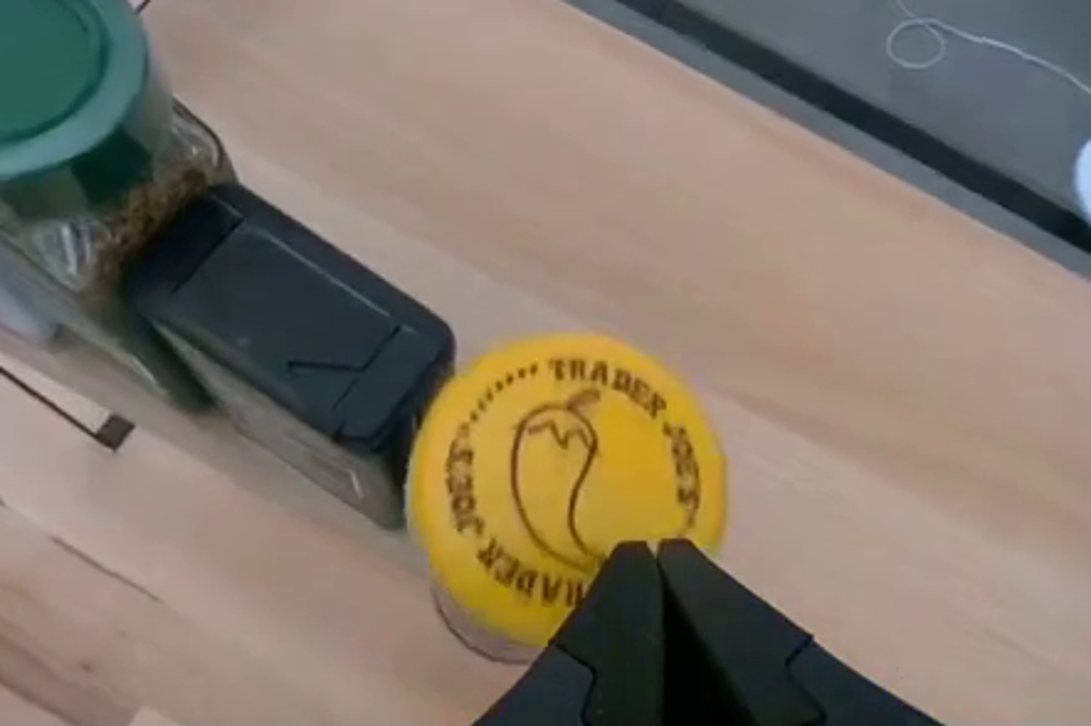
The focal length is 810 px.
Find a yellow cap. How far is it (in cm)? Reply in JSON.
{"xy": [568, 460], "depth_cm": 11.9}
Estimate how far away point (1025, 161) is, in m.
1.54
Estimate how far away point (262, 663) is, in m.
0.34
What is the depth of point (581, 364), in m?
0.12
